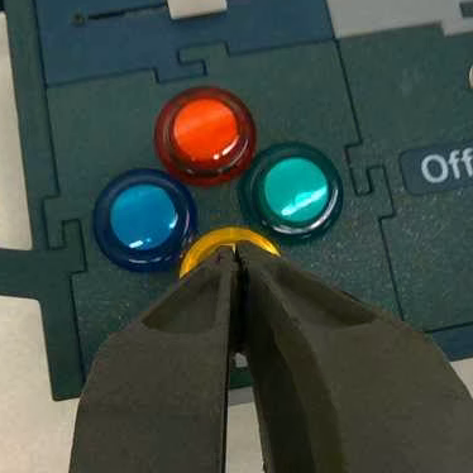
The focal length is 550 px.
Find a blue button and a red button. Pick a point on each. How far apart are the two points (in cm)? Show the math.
Blue button: pixel (142, 216), depth ≈ 16.6 cm
Red button: pixel (205, 132), depth ≈ 17.1 cm
Gap across the image ≈ 3.2 cm
Depth gap = 17.1 - 16.6 = 0.5 cm
Distance = sqrt(gap across the image^2 + depth gap^2) = sqrt(3.2^2 + 0.5^2) = 3.2 cm
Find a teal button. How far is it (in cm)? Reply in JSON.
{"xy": [291, 190], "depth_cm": 16.7}
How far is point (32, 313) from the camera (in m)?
0.251
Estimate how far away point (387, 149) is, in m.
0.179
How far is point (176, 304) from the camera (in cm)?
9.9
